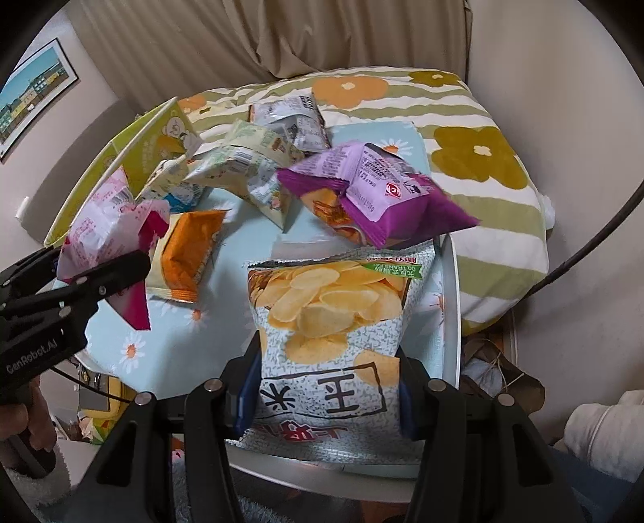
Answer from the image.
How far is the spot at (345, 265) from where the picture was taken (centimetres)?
11.7
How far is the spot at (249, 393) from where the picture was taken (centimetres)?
7.9
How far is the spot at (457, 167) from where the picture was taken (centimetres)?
47.3
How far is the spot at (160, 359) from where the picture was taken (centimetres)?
21.1
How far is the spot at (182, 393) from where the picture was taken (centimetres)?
18.8
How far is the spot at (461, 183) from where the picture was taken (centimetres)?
45.4
